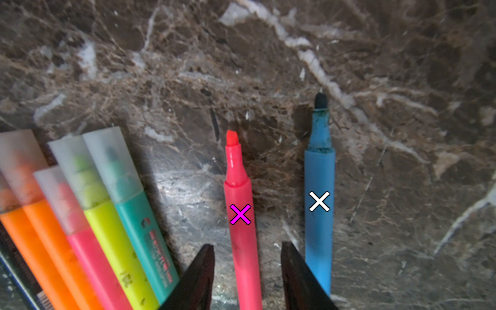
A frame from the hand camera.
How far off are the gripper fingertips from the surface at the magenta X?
2.2cm

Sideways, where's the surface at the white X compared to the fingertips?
right 3.8cm

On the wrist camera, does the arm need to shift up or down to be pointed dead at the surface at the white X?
up

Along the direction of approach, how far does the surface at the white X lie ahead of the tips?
0.9cm

